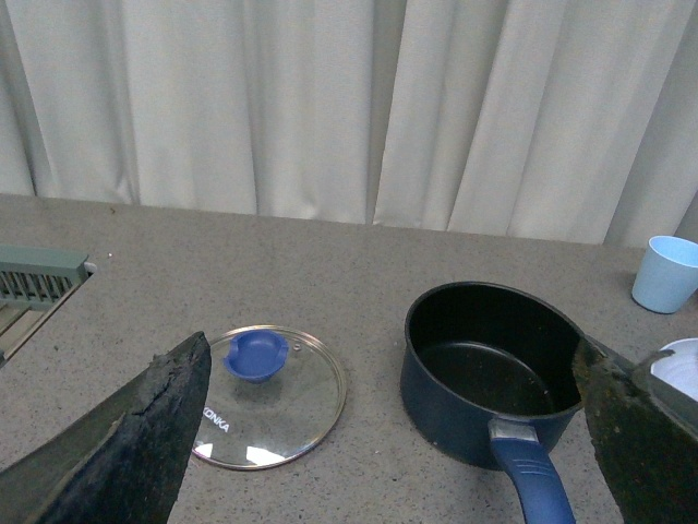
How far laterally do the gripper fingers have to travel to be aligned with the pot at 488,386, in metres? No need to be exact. About 0.13 m to the right, I think.
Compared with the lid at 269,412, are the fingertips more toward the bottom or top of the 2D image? The fingertips are closer to the top edge than the lid at 269,412.
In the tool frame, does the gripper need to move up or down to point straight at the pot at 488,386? For pointing at the pot at 488,386, the required vertical shift in gripper coordinates is down.
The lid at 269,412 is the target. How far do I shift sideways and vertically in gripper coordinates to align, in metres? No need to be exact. Shift 0.08 m to the left and 0.25 m down.
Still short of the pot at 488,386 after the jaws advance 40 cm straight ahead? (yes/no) no
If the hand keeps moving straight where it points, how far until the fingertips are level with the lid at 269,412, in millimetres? 209 mm more.
